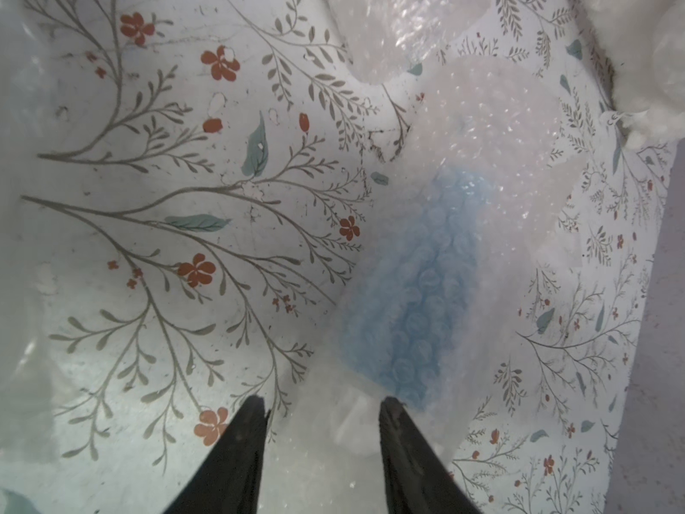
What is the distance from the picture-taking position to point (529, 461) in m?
0.29

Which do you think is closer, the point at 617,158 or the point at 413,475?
the point at 413,475

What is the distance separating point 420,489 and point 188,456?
128 mm

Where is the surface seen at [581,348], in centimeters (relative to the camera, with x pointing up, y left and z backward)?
(-9.2, -25.7, -33.3)

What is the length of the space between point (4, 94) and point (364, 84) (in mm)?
170

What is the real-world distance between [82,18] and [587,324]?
1.535ft

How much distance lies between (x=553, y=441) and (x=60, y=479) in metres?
0.40

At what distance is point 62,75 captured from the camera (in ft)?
0.35

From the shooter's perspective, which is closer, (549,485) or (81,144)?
(81,144)

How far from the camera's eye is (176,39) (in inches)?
5.01

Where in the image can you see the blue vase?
(412, 302)

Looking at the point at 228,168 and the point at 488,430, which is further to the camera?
the point at 488,430

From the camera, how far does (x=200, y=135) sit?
0.13m

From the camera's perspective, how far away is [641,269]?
0.40 meters

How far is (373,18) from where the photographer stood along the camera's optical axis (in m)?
0.16

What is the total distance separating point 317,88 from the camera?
165mm

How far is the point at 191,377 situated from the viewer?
137 mm

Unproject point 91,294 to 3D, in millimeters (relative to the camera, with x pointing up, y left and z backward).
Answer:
(-15, 108, -115)
